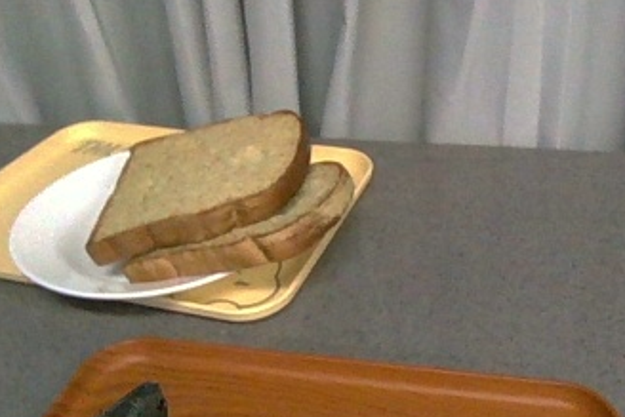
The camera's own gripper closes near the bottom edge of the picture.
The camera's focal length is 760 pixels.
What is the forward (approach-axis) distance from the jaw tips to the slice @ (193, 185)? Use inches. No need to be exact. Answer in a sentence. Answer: The forward offset of the slice @ (193, 185) from the gripper's fingertips along the approach axis is 14 inches.
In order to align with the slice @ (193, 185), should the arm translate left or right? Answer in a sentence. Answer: To bring the tool in line with the slice @ (193, 185), nudge it left.
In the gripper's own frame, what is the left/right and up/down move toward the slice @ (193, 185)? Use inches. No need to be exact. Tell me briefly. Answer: Shift 6 inches left and 6 inches down.
